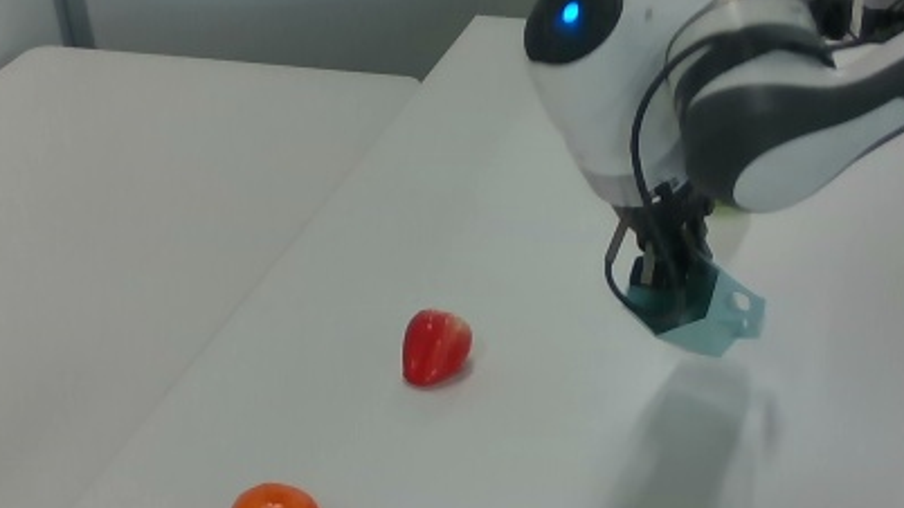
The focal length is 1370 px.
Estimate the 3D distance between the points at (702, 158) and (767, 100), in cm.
5.1
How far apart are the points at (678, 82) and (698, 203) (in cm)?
17.1
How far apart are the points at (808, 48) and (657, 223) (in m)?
0.215
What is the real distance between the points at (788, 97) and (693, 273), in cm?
33.7
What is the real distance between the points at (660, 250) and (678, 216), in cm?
4.1
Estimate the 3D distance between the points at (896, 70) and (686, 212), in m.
0.242
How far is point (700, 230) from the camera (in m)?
1.107
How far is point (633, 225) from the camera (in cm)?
103.4
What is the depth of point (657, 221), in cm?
101.6
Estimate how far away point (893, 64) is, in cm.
79.2
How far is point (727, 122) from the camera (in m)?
0.814
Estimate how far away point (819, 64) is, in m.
0.825
